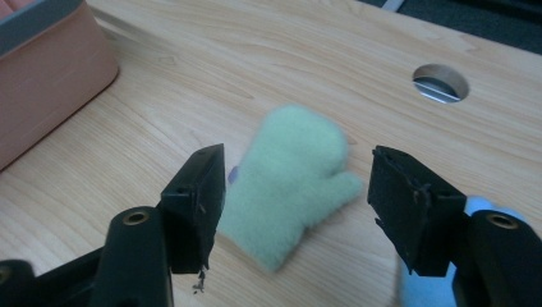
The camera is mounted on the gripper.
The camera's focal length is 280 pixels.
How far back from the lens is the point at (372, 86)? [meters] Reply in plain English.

The camera is separated from the point at (372, 86) by 0.255 m.

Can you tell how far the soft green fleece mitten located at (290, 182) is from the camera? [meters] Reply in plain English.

The image puts the soft green fleece mitten located at (290, 182) at a depth of 0.187 m.

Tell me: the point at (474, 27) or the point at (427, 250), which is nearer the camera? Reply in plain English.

The point at (474, 27) and the point at (427, 250) differ in depth, and the closer of them is the point at (427, 250).

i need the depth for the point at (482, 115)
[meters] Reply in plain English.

The image puts the point at (482, 115) at a depth of 0.235 m.

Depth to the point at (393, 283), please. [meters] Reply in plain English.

The point at (393, 283) sits 0.170 m from the camera.

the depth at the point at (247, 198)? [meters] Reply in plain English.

The estimated depth of the point at (247, 198) from the camera is 0.182 m.

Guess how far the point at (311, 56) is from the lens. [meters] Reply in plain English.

The point at (311, 56) has a depth from the camera of 0.278 m.

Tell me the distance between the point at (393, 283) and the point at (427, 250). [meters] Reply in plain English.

Straight-line distance, the point at (393, 283) to the point at (427, 250): 0.119 m.

